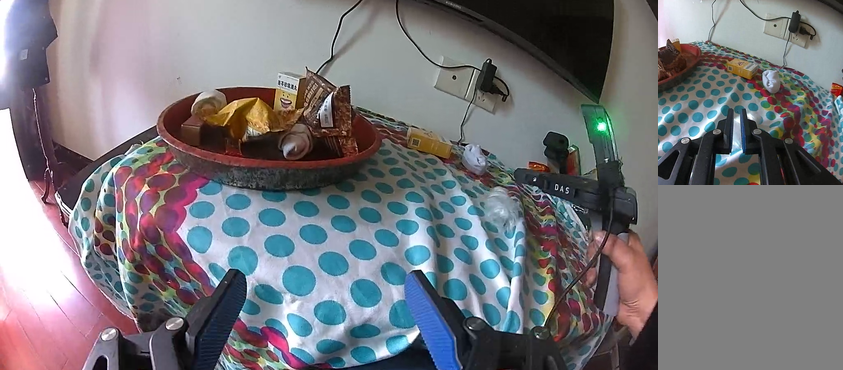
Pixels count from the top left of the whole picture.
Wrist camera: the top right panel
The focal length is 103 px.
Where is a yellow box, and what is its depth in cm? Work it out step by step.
Location: (742, 70)
Opposite edges: (726, 63), (756, 73)
Size in pixels = sqrt((756 - 726)^2 + (73 - 63)^2) = 32 px
True size: about 10.0 cm
Depth = focal length * true size / size in pixels = 103 * 10.0 / 32 = 32.2 cm
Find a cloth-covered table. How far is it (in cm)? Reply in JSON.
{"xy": [703, 102], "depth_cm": 23.1}
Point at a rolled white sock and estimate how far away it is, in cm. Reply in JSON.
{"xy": [771, 81], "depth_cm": 25.7}
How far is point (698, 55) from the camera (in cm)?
32.9
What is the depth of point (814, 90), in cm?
30.2
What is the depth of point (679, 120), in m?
0.184
